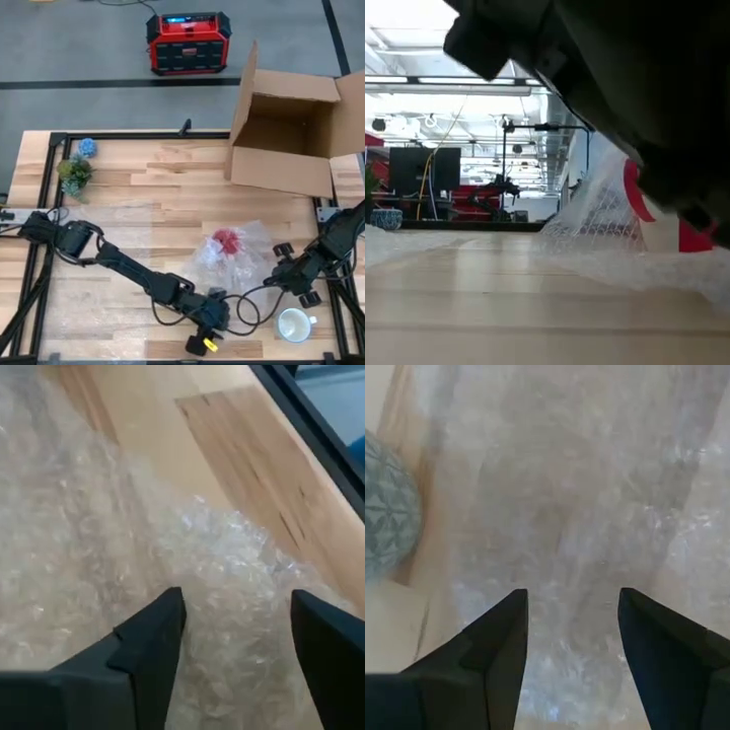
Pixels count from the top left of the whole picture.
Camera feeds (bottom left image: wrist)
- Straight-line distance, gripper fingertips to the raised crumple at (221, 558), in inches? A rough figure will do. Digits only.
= 1
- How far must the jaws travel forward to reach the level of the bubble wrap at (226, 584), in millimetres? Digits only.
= 12
